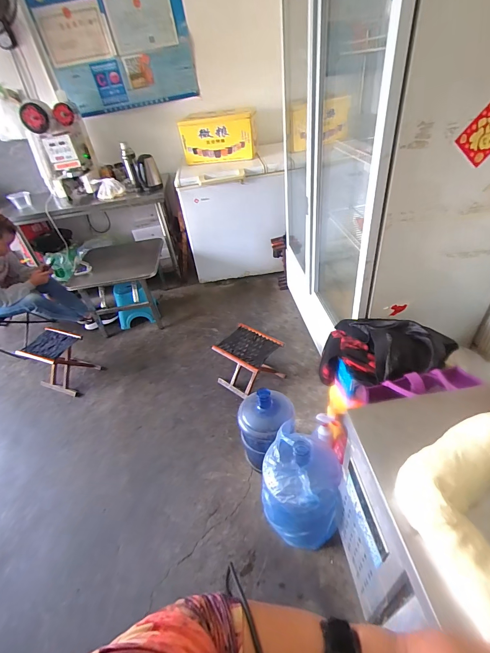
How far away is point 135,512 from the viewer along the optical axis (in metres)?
1.348

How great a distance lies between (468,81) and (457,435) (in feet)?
2.782

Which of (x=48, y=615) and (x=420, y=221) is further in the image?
(x=48, y=615)

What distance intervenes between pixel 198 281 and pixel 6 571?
2.086 m

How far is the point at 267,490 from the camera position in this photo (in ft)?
3.564

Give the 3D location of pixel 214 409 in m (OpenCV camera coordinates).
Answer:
(-0.168, 0.459, 1.745)

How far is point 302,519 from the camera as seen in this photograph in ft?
3.361

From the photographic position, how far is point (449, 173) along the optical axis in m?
0.904

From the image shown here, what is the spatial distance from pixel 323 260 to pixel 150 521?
1.471 meters

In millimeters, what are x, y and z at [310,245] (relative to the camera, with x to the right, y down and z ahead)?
(343, -426, 1655)

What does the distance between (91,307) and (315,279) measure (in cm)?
159.7

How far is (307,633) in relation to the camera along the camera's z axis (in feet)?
1.020

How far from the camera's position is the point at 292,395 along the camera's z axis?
1.748 m

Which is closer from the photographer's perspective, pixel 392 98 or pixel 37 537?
pixel 392 98

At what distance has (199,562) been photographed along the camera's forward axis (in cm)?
121.0

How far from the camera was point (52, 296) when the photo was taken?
7.597ft

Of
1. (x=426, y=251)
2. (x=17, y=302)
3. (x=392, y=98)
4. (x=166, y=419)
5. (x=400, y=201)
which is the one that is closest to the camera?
(x=392, y=98)

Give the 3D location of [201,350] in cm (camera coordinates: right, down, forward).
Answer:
(-29.0, 15.7, 208.6)

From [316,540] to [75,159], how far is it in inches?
110.77

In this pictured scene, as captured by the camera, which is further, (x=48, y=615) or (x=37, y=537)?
(x=37, y=537)

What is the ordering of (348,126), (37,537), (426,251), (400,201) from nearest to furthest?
1. (400,201)
2. (426,251)
3. (37,537)
4. (348,126)

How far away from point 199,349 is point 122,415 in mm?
625

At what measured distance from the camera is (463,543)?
18.66 inches
